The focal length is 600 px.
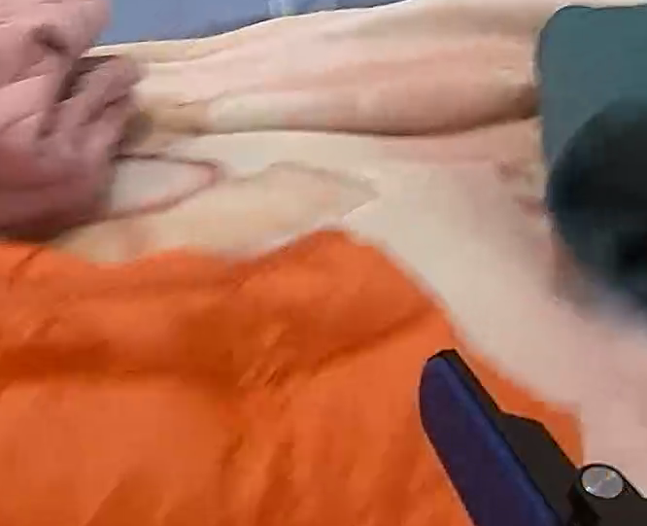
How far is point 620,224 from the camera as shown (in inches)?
9.74

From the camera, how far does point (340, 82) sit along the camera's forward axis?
500 millimetres

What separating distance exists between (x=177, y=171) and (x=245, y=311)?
193 millimetres

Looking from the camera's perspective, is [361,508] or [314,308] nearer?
[361,508]

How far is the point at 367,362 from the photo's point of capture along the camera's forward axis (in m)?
0.192

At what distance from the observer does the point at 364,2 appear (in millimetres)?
760

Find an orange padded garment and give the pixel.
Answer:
[57, 486]

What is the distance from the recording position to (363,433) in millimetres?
174

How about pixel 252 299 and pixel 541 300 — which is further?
pixel 541 300

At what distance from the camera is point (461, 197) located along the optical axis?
35.1cm

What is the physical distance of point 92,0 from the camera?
16.38 inches

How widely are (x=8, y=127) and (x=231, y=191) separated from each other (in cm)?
13.0

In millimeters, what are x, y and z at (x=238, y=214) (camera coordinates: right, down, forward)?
(-45, -26, 317)

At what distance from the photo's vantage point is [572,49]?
32.5cm

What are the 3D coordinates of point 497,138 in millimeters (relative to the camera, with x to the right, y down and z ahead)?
(140, -93, 450)

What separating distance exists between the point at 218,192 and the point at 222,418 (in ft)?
0.606

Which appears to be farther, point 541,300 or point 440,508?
point 541,300

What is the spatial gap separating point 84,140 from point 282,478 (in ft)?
0.777
